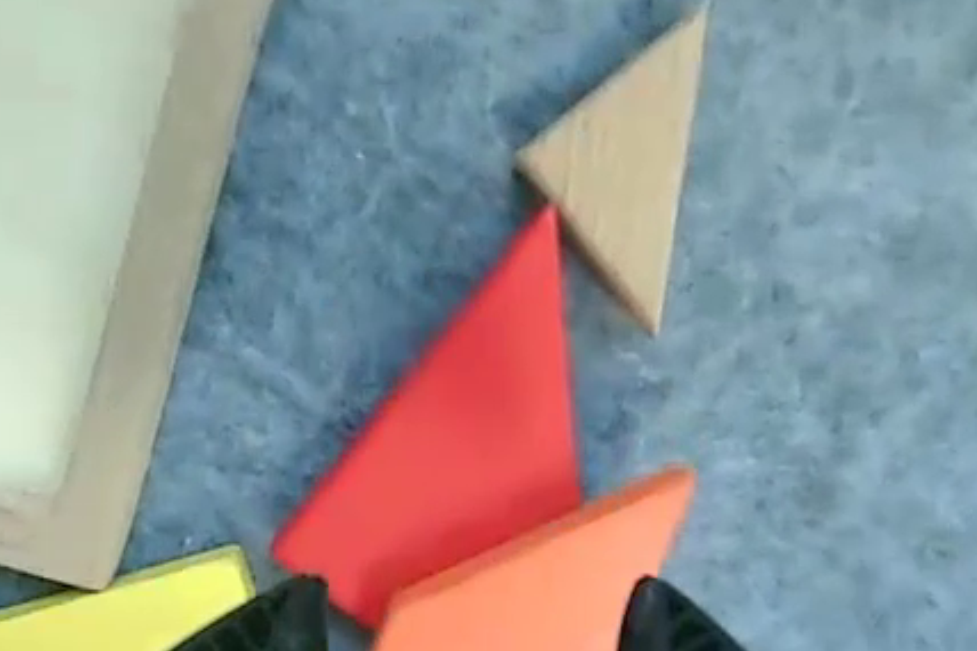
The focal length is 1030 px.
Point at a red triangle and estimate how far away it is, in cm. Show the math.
Pixel: (469, 439)
Opposite edges: (406, 377), (571, 511)
Size in pixels = √((571 - 406)² + (511 - 377)²) = 213 px
Physical size ≈ 3.3 cm
Distance = focal length · physical size / size in pixels = 1030 · 3.3 / 213 = 16.0 cm
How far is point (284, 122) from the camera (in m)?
0.159
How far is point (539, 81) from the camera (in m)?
0.159
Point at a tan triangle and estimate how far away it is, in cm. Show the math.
Pixel: (628, 165)
Opposite edges: (525, 145), (683, 171)
Size in pixels = √((683 - 525)² + (171 - 145)²) = 160 px
Physical size ≈ 2.4 cm
Distance = focal length · physical size / size in pixels = 1030 · 2.4 / 160 = 15.4 cm
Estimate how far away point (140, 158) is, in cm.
15.7
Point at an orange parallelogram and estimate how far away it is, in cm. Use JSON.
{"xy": [514, 631], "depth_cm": 15.6}
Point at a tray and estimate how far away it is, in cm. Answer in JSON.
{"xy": [172, 234], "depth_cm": 15.3}
